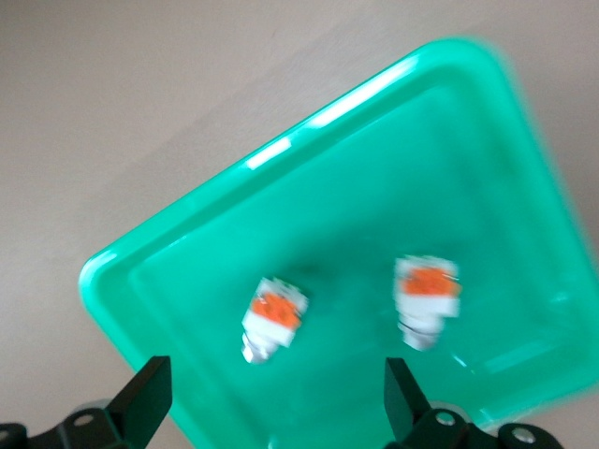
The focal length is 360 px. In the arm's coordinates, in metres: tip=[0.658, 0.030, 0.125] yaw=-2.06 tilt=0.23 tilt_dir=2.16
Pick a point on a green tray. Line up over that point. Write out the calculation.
Green tray: pixel (423, 163)
Spot straight below the gripper: (306, 263)
Error right in the picture ≈ 0.084 m
Error up in the picture ≈ 0.076 m
Picture right, in the arm's axes = (cos(yaw), sin(yaw)) = (cos(-2.06), sin(-2.06)) = (-0.470, -0.883)
Picture up, in the arm's axes = (-sin(yaw), cos(yaw)) = (0.883, -0.470)
Move = error right × picture right + error up × picture up = 0.084 × (-0.470, -0.883) + 0.076 × (0.883, -0.470) = (0.028, -0.110) m
New position = tip + move = (0.658, 0.030) + (0.028, -0.110) = (0.686, -0.080) m
Length of the move = √(0.028² + (-0.110)²) = 0.114 m
Lined up before moving (within 0.02 m)? 0.114 ≥ 0.02, so no
